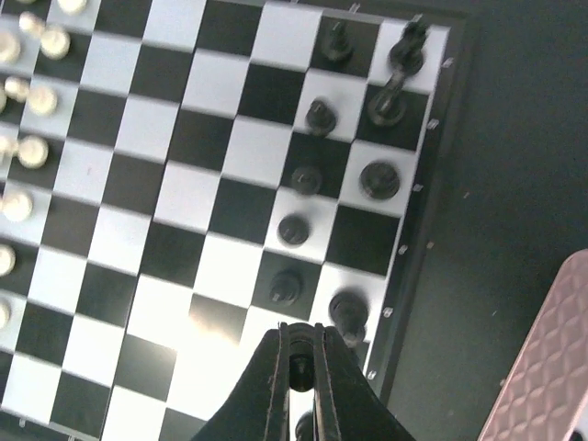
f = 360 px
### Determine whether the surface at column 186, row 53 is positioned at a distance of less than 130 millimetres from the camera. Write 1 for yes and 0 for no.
0

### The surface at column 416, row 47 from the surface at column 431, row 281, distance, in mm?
114 millimetres or so.

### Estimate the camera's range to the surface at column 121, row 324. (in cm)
Roughly 19.5 centimetres.

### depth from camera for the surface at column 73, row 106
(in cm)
20.4 centimetres, roughly.

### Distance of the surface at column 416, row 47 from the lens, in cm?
Maybe 15.8 centimetres.

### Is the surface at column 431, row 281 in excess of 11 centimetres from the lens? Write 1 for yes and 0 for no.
1

